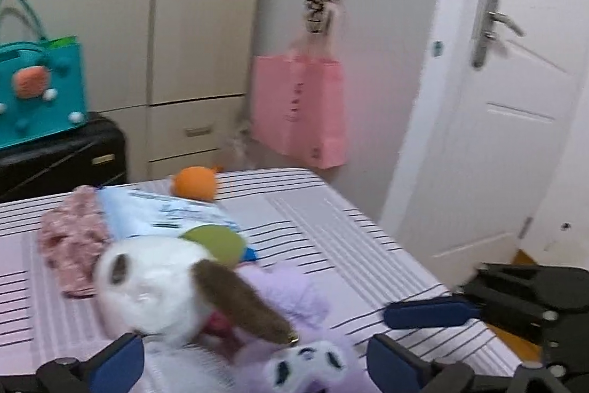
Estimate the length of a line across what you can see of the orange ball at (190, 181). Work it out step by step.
Physical size ≈ 4.7 cm
Endpoints: (172, 179), (217, 186)
Size in the image = √((217 - 172)² + (186 - 179)²) = 46 px
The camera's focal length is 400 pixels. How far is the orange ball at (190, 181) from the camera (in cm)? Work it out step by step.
Distance = focal length × physical size / size in the image = 400 × 4.7 / 46 = 40.9 cm
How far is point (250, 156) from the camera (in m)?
1.27
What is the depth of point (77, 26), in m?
0.85
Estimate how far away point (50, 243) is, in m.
0.28
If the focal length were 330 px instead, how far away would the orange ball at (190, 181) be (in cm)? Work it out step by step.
Distance = focal length × physical size / size in the image = 330 × 4.7 / 46 = 33.7 cm
